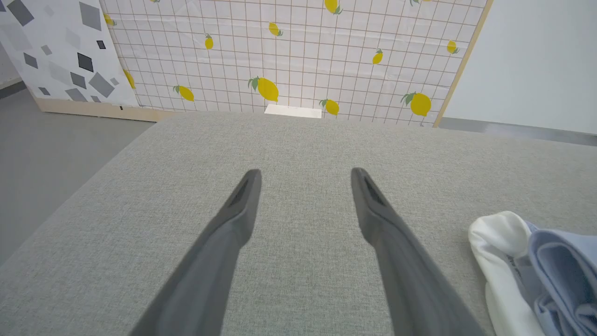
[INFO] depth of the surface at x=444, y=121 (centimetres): 108.9
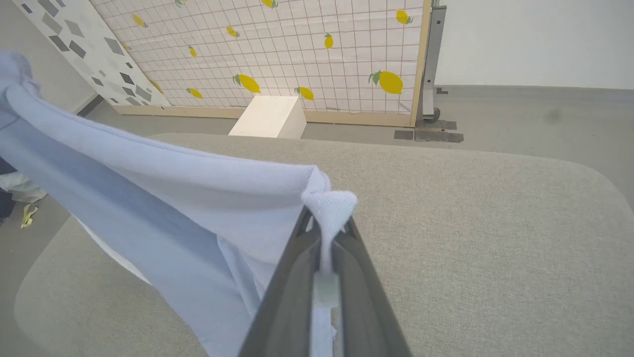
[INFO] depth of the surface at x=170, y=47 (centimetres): 101.8
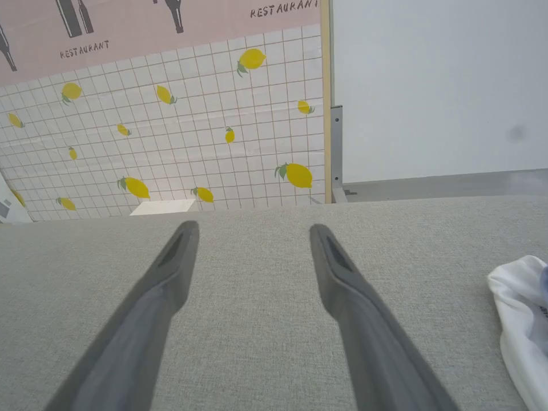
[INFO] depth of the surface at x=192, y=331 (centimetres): 23.6
